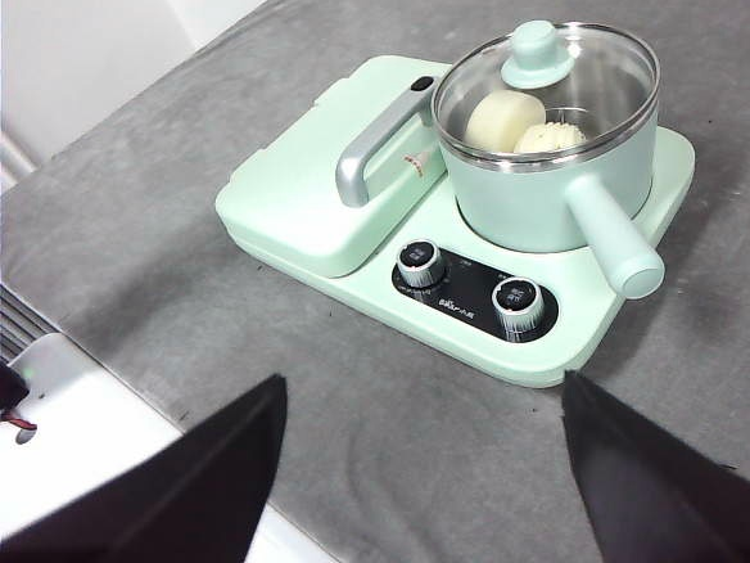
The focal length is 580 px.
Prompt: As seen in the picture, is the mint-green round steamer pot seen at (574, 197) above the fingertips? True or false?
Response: True.

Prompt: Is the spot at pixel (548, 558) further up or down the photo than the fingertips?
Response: Down.

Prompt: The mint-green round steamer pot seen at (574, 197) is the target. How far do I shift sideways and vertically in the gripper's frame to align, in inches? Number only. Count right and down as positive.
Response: 3.8, 1.1

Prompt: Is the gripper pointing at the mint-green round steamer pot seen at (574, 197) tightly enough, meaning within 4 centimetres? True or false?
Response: False.

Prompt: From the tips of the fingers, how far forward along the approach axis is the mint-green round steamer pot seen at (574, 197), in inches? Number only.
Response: 9.9

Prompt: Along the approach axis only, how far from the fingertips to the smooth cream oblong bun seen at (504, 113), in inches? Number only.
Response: 13.2

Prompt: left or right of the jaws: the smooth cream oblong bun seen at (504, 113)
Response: right

